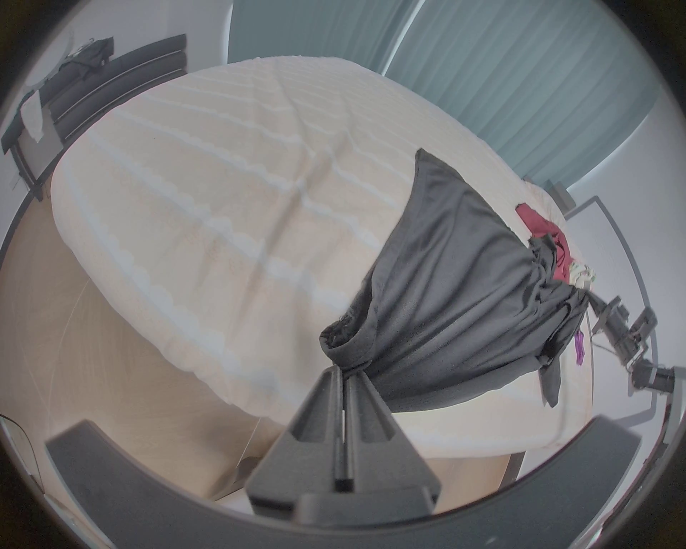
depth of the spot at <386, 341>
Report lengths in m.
0.148 m
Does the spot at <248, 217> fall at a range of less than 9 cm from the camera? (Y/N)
N
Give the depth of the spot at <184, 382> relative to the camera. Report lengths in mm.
366 mm
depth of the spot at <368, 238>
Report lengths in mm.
182 mm
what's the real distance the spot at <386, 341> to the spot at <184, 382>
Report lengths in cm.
57.2 cm
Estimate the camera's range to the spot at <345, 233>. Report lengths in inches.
6.9 in
